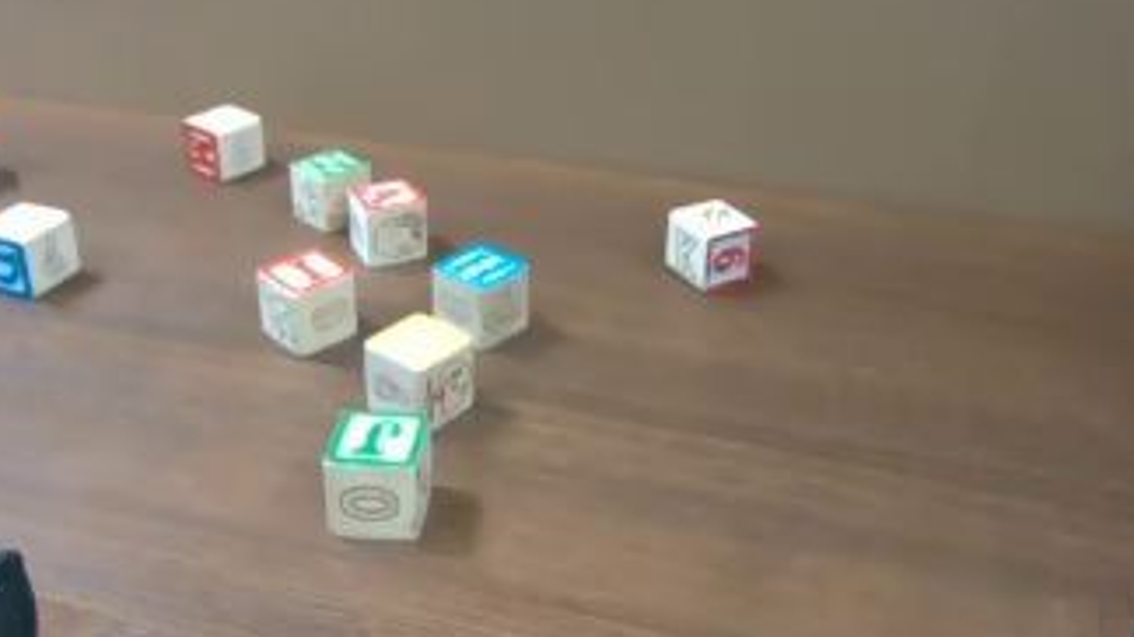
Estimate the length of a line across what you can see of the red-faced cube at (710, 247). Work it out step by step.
Actual size ≈ 4.0 cm
Edge pixels: (710, 201), (710, 288)
Apparent size = 288 − 201 = 87 px
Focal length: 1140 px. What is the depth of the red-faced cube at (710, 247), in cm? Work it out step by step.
Depth = focal length × actual size / apparent size = 1140 × 4.0 / 87 = 52.4 cm
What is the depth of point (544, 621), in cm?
33.7
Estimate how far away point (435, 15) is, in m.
0.64
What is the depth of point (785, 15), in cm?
59.1
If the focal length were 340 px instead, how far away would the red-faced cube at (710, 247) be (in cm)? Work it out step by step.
Depth = focal length × actual size / apparent size = 340 × 4.0 / 87 = 15.6 cm
